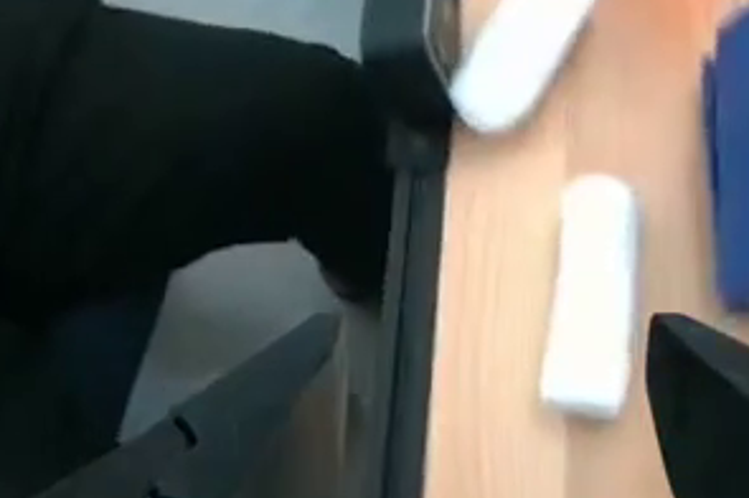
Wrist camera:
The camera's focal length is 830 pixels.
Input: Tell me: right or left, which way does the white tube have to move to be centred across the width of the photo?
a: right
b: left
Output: b
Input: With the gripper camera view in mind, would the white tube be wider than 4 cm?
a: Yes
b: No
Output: b
